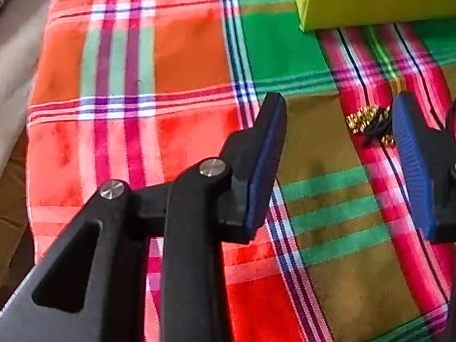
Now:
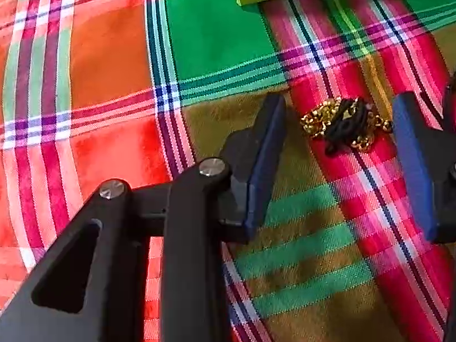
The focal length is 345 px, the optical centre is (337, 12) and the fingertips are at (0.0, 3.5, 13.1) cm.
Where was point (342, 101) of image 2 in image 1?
[378, 108]
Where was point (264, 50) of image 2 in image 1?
[320, 66]
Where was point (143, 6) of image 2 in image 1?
[221, 19]
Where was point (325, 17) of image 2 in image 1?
[365, 47]
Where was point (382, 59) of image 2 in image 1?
[406, 82]
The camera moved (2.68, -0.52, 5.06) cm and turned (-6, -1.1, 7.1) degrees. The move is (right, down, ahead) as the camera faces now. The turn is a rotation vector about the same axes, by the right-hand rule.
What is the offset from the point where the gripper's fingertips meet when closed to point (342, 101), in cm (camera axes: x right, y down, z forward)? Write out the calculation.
In image 1: (378, 108)
Lens distortion: small
With the camera's turn undone = (378, 108) rotated by (6, 1.1, -7.1) degrees = (393, 64)
Parallax in x = 393 - 342 = 51 px
Pixels from centre = 393 - 337 = 56 px
Depth = (focal length * move right - pixels from centre * move ahead) / parallax = (345 * 2.68 - 56 * 5.06) / 51 = (924.6 - 283.36) / 51 = 641.24 / 51 = 12.6 cm
Right of the camera = (x - centre x) * depth / focal length = (342 - 337) * 12.6 / 345 = 0.2 cm
Down from the camera = (y - centre y) * depth / focal length = (101 - 12) * 12.6 / 345 = 3.3 cm
From the fingertips = (right, down, depth) - fingertips = (0.2, 3.3, 12.6) - (0.0, 3.5, 13.1) = (0.2, -0.2, -0.5) cm
Would closing now pinch that exact spot? yes
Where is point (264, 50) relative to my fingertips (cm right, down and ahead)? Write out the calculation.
In image 1: (320, 66)
Lens distortion: small
With the camera's turn undone = (320, 66) rotated by (6, 1.1, -7.1) degrees = (331, 31)
Parallax in x = 331 - 264 = 67 px
Pixels from centre = 331 - 337 = -6 px
Depth = (focal length * move right - pixels from centre * move ahead) / parallax = (345 * 2.68 - (-6) * 5.06) / 67 = (924.6 - (-30.36)) / 67 = 954.96 / 67 = 14.3 cm
Right of the camera = (x - centre x) * depth / focal length = (264 - 337) * 14.3 / 345 = -3.0 cm
Down from the camera = (y - centre y) * depth / focal length = (50 - 12) * 14.3 / 345 = 1.6 cm
From the fingertips = (right, down, depth) - fingertips = (-3.0, 1.6, 14.3) - (0.0, 3.5, 13.1) = (-3.0, -1.9, 1.2) cm
Would closing now pinch that exact spot? no
